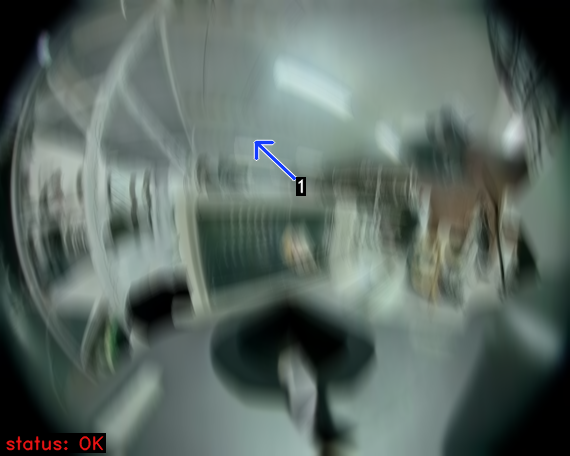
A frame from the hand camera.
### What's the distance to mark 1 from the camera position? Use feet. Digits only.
13.0

